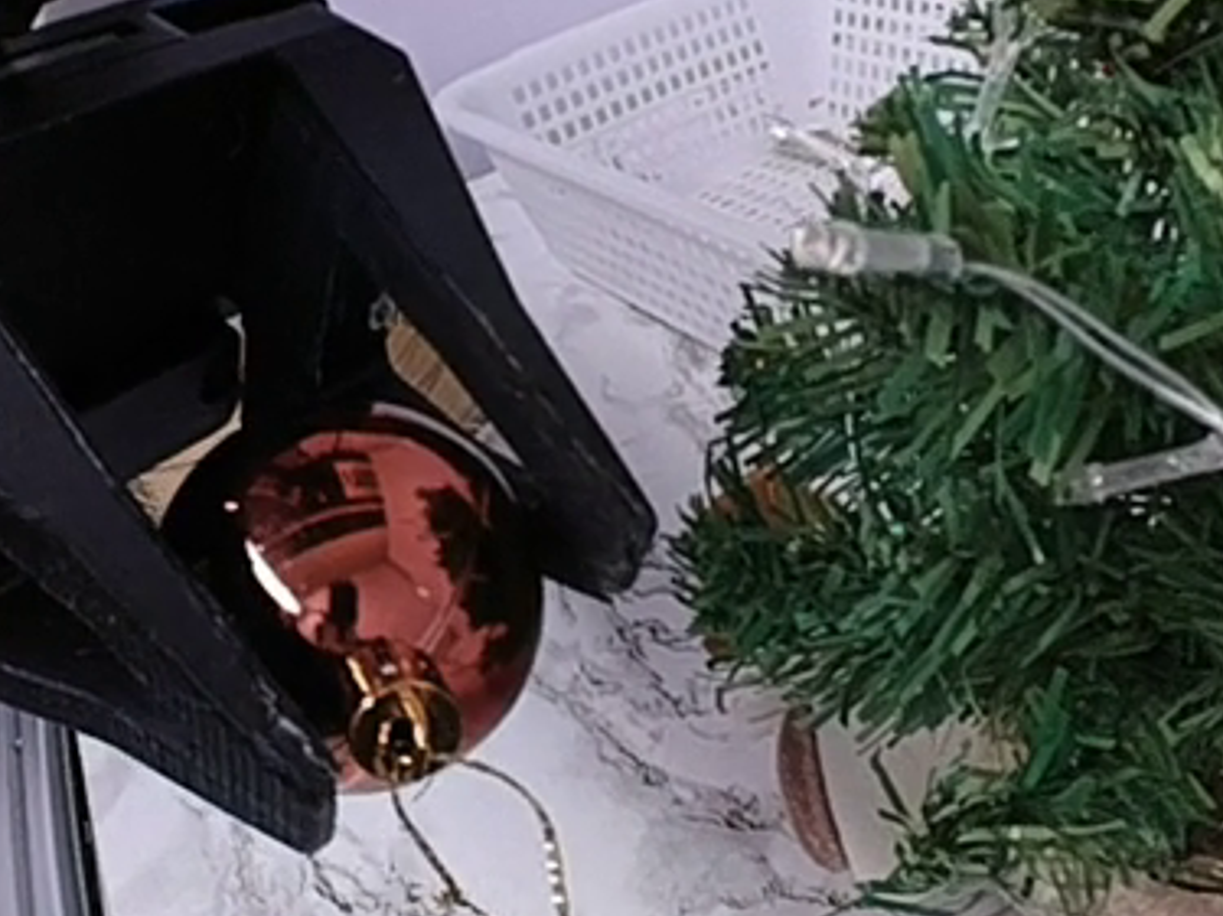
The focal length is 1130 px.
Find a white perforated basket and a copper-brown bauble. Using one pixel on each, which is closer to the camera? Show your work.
White perforated basket: pixel (627, 122), depth ~ 61.1 cm
Copper-brown bauble: pixel (366, 536), depth ~ 11.8 cm
Compare the depths: 11.8 < 61.1
Closer: copper-brown bauble
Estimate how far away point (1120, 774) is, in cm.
14.6
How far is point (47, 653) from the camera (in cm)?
12.3
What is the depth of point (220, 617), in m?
0.10
